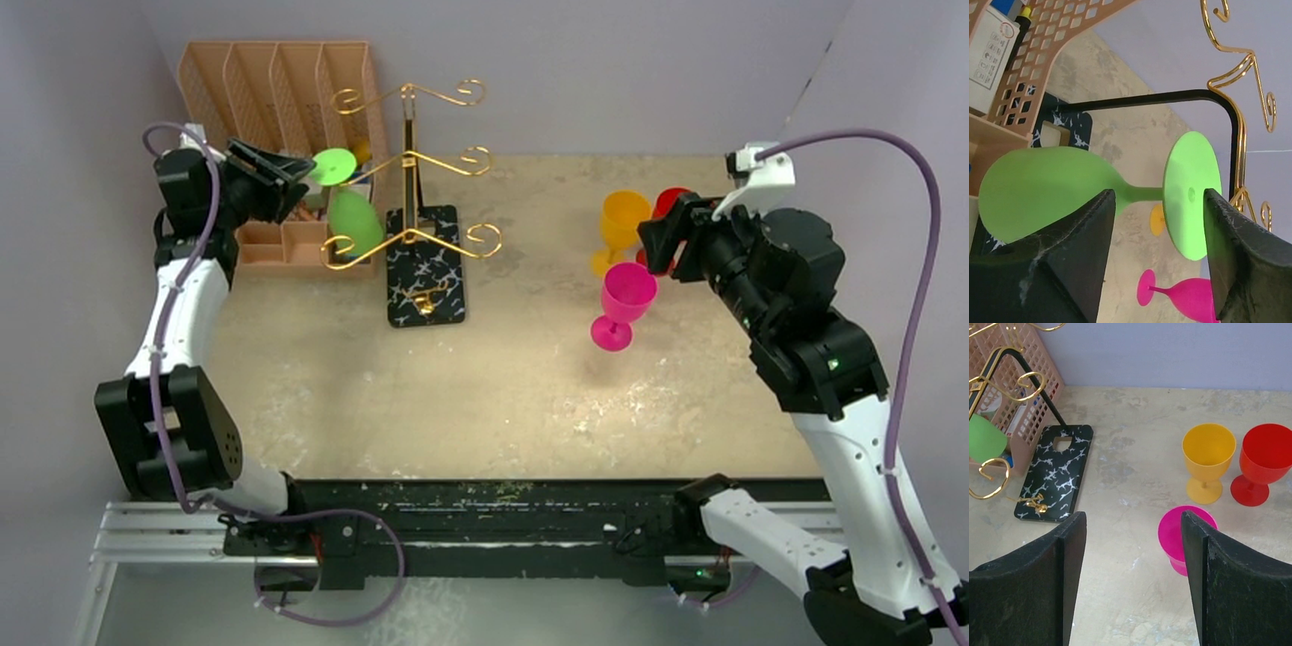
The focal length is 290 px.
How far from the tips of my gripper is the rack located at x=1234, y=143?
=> About 15.6 cm from the rack located at x=1234, y=143.
